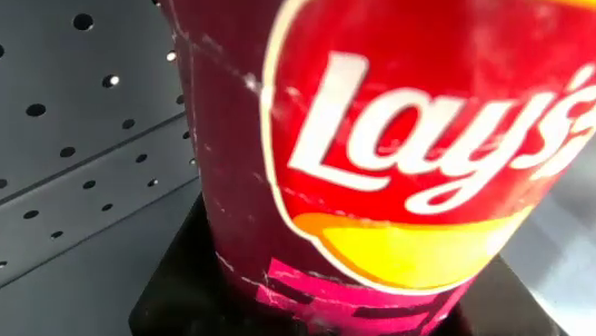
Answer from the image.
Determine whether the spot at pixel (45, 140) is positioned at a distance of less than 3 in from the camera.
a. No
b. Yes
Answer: a
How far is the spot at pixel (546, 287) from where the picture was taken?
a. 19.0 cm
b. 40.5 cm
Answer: a
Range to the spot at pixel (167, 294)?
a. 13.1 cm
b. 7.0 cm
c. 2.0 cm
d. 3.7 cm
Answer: b
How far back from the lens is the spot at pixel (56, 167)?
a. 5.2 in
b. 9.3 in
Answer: a
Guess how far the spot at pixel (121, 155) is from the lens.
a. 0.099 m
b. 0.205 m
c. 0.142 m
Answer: c
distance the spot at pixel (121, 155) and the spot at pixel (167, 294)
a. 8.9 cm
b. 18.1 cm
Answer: a
